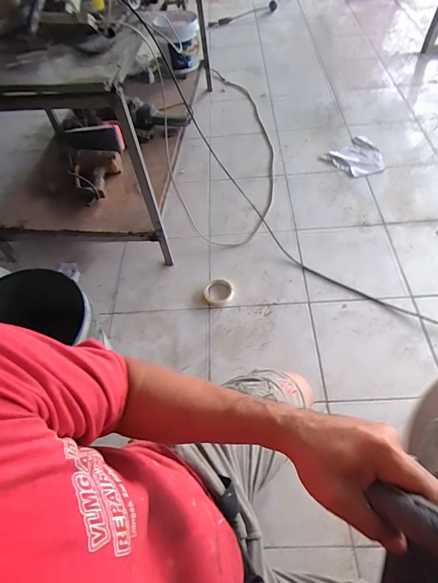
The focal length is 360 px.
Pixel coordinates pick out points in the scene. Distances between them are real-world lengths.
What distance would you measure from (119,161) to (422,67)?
6.626 feet

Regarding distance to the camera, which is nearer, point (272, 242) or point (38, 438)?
point (38, 438)

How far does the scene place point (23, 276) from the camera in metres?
0.842

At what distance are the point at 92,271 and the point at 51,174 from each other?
458mm

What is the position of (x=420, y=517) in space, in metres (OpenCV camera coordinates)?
(0.139, 0.157, 0.251)

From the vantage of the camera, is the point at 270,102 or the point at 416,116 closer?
the point at 416,116

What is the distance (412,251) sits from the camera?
1244 millimetres

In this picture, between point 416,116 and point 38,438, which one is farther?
point 416,116

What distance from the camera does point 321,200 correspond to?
1.432 meters

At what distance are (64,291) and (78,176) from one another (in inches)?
23.05

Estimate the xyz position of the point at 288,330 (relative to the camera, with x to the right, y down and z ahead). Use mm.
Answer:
(206, 116, 1074)

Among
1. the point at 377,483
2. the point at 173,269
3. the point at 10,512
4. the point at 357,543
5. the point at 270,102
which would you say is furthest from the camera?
the point at 270,102

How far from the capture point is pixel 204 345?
1.072 m

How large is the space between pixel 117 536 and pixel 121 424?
16.0 centimetres

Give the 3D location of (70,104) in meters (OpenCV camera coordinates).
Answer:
(-0.344, -0.434, 0.841)

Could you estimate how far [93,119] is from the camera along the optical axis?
1560 millimetres

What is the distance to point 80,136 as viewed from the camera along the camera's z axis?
4.530 ft

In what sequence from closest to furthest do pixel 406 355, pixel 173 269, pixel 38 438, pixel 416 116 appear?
pixel 38 438 < pixel 406 355 < pixel 173 269 < pixel 416 116

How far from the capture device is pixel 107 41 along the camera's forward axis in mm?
884

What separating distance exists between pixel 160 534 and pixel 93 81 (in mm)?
841

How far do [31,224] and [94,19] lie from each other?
647mm

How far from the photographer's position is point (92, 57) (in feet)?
2.726

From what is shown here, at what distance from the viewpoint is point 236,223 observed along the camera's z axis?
1.381 metres
